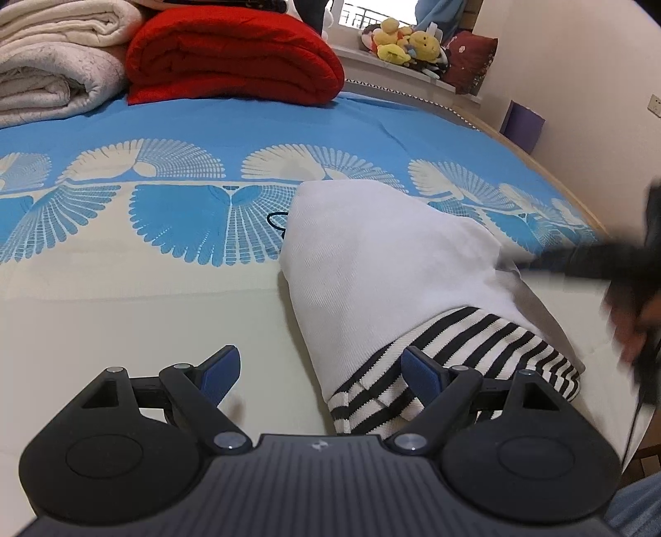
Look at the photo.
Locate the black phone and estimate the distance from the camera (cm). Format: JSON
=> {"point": null, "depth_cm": null}
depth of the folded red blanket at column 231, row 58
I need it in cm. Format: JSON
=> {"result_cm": 57.5}
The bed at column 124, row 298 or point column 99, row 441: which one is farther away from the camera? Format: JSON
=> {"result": "bed at column 124, row 298"}
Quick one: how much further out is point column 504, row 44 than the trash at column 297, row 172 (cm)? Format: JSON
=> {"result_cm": null}
